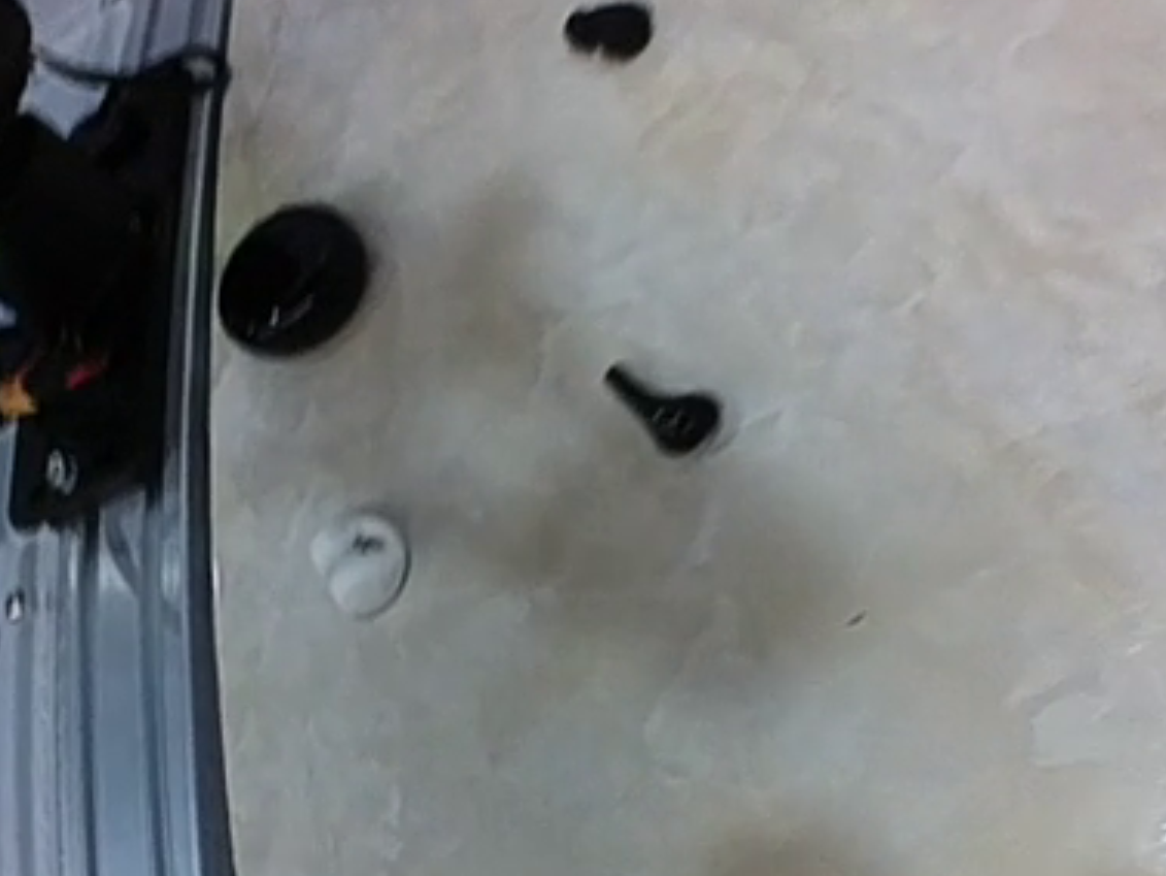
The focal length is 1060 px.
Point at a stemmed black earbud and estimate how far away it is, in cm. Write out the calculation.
Location: (669, 413)
Edge pixels: (621, 401), (720, 435)
Size in pixels = √((720 - 621)² + (435 - 401)²) = 105 px
Physical size ≈ 2.4 cm
Distance from the camera = focal length · physical size / size in pixels = 1060 · 2.4 / 105 = 24.2 cm
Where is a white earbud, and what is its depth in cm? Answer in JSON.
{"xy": [360, 558], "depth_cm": 25.7}
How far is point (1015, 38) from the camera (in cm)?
24.6
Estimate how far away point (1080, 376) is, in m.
0.21
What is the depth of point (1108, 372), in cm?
20.9
